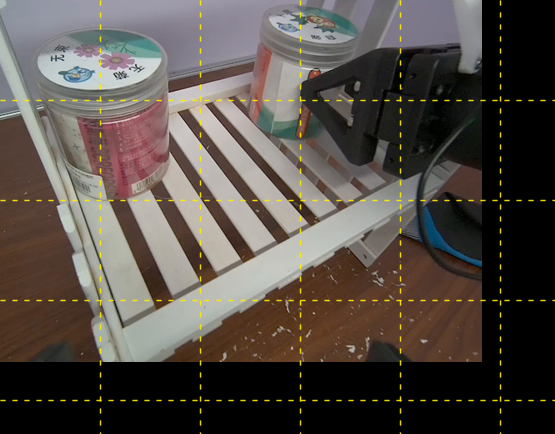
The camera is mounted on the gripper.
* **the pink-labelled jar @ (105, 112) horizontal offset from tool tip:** 62 mm to the left.
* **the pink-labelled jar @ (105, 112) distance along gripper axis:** 112 mm.
